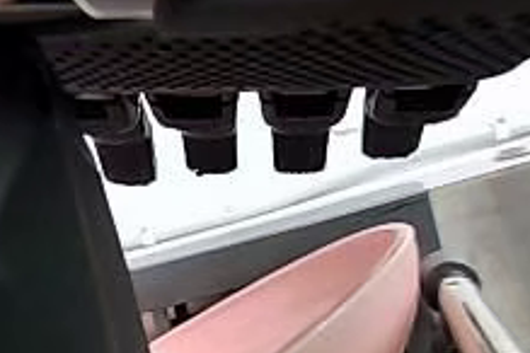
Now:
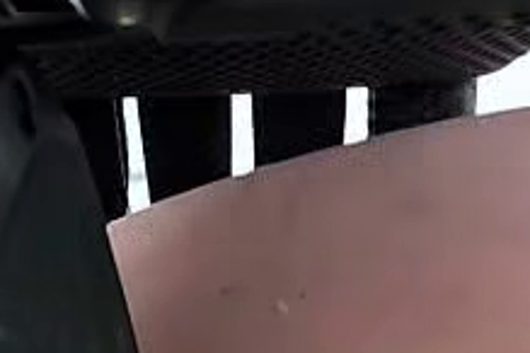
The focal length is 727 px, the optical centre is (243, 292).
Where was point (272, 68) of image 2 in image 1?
on the gripper
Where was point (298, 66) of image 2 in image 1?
on the gripper
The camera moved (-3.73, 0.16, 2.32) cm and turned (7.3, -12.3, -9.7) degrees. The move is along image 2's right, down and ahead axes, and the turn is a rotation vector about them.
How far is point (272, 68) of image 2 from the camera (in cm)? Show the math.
Match in image 1: it moves with the camera, so can't triangulate
Estimated depth ≈ 7.9 cm
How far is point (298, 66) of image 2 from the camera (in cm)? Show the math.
Match in image 1: it moves with the camera, so can't triangulate
Estimated depth ≈ 7.8 cm
